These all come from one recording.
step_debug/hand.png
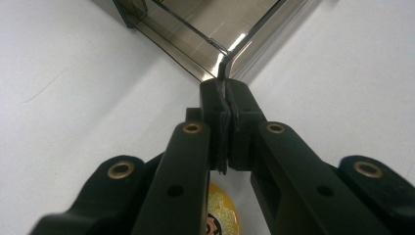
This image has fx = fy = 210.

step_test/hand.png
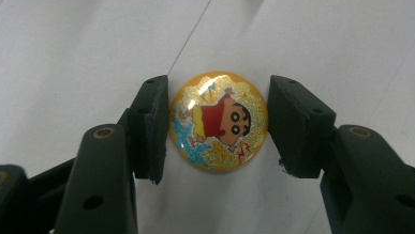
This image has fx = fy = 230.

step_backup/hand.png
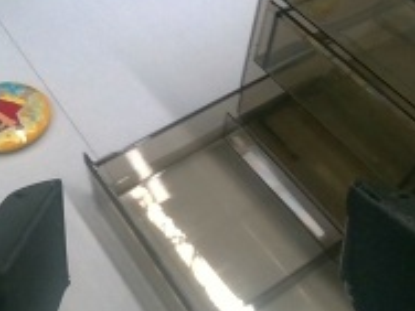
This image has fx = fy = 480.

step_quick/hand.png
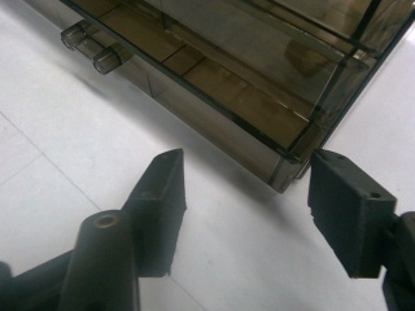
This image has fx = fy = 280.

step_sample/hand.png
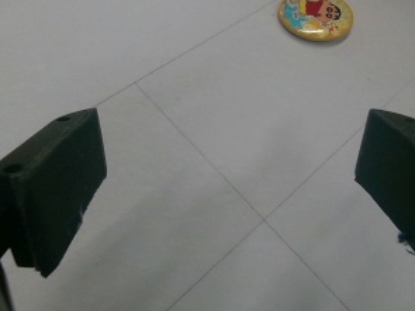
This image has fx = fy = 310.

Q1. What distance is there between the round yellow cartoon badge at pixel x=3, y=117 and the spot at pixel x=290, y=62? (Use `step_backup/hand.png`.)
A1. 0.13m

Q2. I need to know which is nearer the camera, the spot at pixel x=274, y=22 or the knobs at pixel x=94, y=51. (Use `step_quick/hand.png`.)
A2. the spot at pixel x=274, y=22

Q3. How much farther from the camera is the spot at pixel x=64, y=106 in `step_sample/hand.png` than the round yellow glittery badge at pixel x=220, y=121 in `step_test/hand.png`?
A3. 0.05m

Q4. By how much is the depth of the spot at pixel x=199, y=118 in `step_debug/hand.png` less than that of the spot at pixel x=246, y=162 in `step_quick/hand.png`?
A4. 0.04m

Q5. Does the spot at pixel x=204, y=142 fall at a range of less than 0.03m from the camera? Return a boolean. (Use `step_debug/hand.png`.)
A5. false

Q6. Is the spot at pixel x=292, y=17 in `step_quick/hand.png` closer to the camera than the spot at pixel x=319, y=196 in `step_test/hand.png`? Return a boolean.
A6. true

